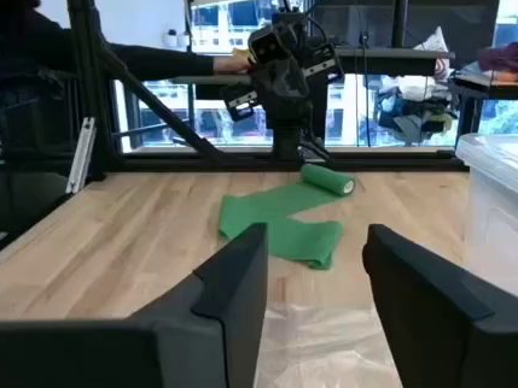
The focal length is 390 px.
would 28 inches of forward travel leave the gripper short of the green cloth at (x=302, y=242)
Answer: no
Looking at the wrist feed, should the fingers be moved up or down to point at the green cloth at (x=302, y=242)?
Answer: down
